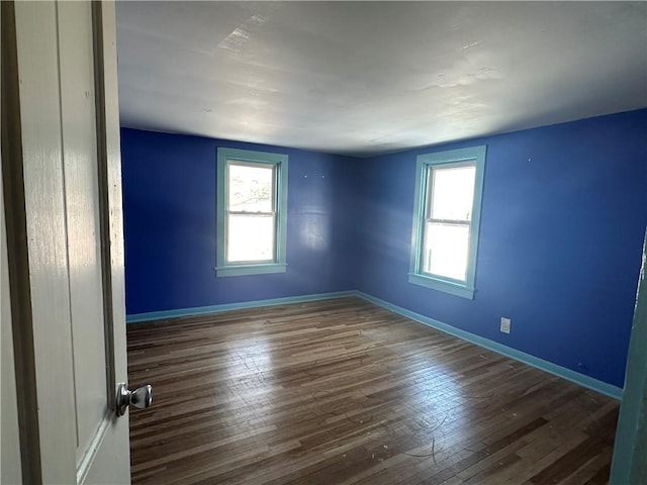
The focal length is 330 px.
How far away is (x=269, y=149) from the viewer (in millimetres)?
4496

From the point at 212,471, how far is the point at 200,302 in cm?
275

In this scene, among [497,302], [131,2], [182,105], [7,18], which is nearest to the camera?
[7,18]

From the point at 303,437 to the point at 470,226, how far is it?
2793 mm

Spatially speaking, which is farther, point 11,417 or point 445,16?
point 445,16

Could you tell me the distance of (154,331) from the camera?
143 inches

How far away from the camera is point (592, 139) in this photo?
2.75m

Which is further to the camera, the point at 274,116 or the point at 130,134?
the point at 130,134

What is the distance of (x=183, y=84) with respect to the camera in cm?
226

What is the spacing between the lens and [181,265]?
13.5 ft

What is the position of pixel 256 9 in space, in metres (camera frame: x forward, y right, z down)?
(1.40, -0.29, -0.99)

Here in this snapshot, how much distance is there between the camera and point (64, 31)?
49 centimetres

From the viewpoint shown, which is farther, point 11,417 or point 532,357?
point 532,357

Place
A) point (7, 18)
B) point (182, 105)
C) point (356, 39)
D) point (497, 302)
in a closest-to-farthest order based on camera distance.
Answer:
1. point (7, 18)
2. point (356, 39)
3. point (182, 105)
4. point (497, 302)

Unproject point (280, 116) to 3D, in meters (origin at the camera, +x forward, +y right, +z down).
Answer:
(3.00, -0.39, -1.15)

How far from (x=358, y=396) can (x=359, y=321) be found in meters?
1.76

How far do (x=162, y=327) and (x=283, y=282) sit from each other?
171 cm

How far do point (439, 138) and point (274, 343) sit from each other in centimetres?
287

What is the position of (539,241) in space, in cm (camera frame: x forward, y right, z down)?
(310, 203, 0)

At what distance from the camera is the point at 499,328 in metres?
3.43

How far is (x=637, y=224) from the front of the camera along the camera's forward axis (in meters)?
2.53

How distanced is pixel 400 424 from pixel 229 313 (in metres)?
2.79

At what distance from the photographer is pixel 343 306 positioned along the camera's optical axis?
16.1 feet
